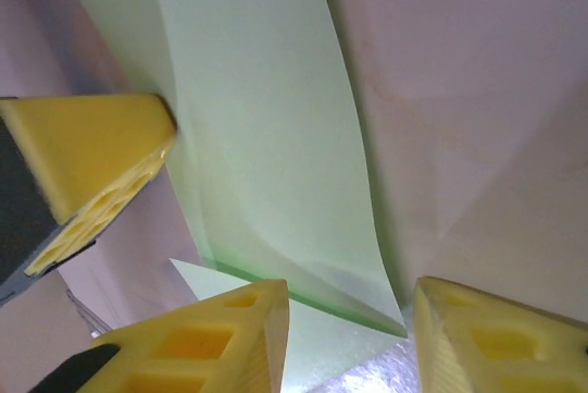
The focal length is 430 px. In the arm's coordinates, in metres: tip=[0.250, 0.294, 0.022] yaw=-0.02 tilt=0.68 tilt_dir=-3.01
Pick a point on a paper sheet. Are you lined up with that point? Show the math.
Paper sheet: pixel (317, 358)
Going straight down, the gripper lands at: (378, 272)
Gap right in the picture ≈ -0.023 m
Gap up in the picture ≈ -0.060 m
Picture right, in the arm's axes = (cos(yaw), sin(yaw)) = (cos(-0.02), sin(-0.02)) = (1.000, -0.020)
Picture up, in the arm's axes = (-sin(yaw), cos(yaw)) = (0.020, 1.000)
Move = gap right × picture right + gap up × picture up = -0.023 × (1.000, -0.020) + (-0.060) × (0.020, 1.000) = (-0.024, -0.060) m
Goal = tip + move = (0.250, 0.294) + (-0.024, -0.060) = (0.226, 0.234) m
Distance to move = √((-0.024)² + (-0.060)²) = 0.065 m
Lined up (within 0.02 m)? 0.065 ≥ 0.02, so no
